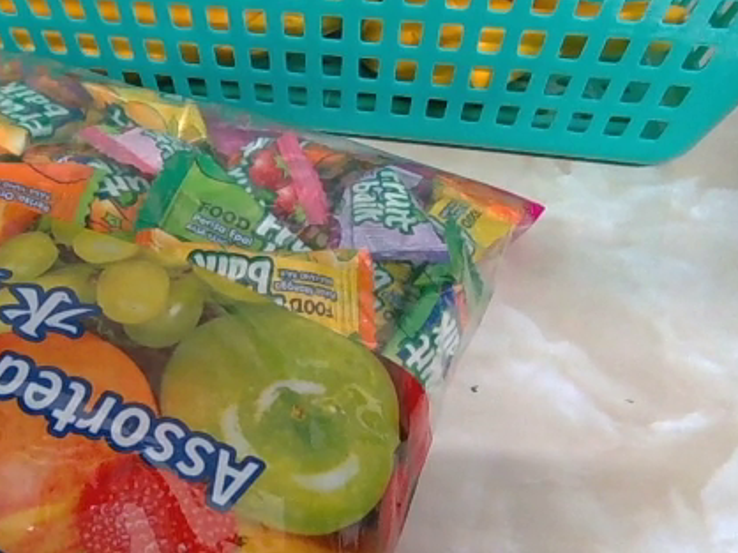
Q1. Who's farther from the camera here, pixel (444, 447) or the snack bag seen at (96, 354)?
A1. pixel (444, 447)

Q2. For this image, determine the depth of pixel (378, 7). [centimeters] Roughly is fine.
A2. approx. 19 centimeters

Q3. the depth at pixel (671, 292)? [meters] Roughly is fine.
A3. approx. 0.20 meters

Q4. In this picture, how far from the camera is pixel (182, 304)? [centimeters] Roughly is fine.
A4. approx. 12 centimeters

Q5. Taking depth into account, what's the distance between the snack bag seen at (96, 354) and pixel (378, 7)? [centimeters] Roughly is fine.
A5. approx. 12 centimeters

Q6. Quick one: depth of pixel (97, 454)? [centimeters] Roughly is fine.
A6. approx. 10 centimeters

